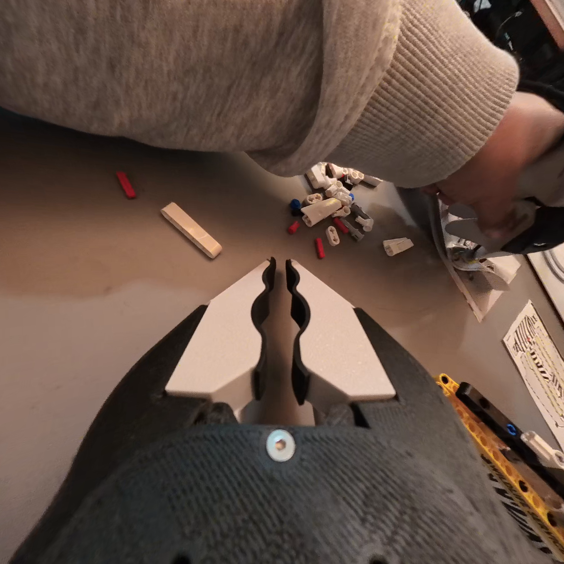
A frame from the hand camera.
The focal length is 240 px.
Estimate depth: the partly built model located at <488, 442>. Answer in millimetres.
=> 131
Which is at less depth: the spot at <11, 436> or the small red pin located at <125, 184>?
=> spot at <11, 436>
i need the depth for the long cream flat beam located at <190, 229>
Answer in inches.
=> 5.4
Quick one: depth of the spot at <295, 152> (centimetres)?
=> 11.3
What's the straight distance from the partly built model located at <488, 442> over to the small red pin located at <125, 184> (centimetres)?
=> 24.6
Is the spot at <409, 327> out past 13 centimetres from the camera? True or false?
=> True
